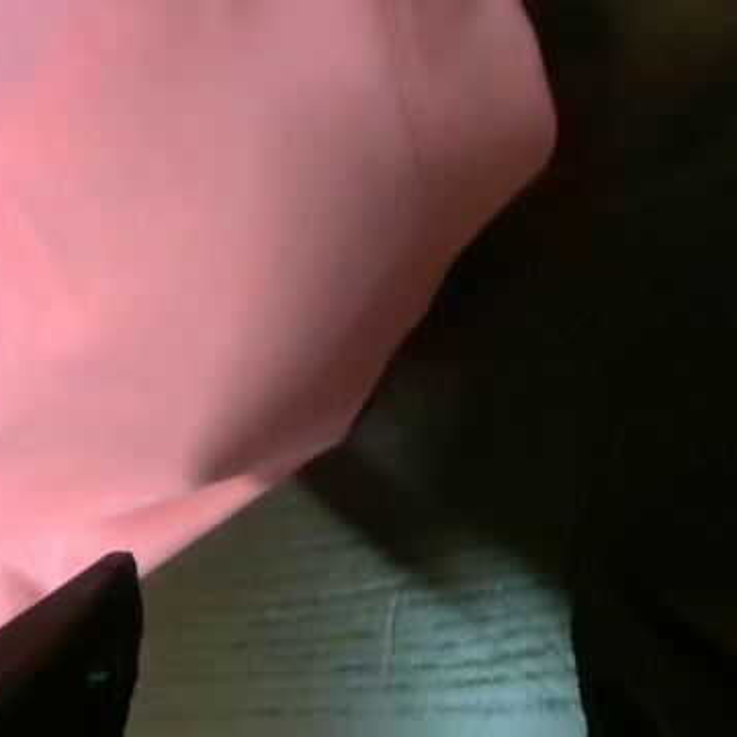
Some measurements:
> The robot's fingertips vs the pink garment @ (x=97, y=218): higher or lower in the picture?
Lower
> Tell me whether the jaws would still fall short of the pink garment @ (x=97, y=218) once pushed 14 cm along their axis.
No
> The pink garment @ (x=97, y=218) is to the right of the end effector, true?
No
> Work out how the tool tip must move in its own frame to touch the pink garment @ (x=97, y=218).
5.5 cm left, then 4.1 cm up, then 6.8 cm forward
